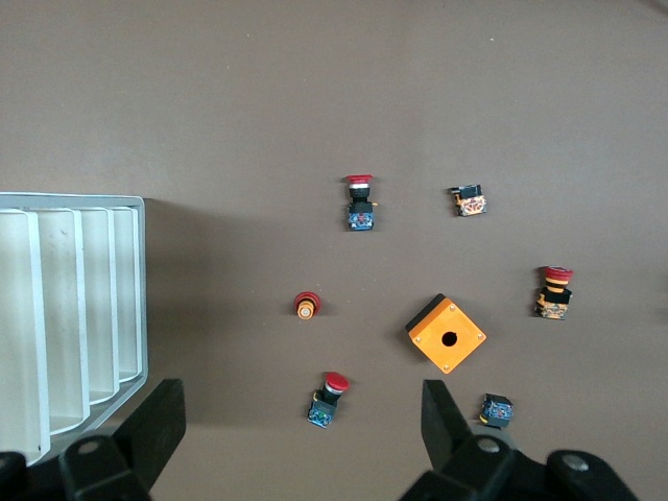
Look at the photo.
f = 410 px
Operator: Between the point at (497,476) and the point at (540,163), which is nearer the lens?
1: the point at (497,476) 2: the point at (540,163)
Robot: 1: the point at (497,476)
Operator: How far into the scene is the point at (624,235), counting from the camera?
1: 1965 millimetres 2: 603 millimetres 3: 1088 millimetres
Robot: 2: 603 millimetres
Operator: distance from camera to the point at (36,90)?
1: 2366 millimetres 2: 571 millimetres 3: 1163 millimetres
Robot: 2: 571 millimetres
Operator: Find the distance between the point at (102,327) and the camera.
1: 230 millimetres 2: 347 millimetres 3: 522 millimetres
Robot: 3: 522 millimetres
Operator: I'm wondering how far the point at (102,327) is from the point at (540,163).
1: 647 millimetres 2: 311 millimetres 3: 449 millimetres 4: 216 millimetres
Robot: 1: 647 millimetres
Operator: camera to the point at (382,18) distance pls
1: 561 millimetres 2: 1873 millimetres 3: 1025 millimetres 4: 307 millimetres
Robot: 1: 561 millimetres
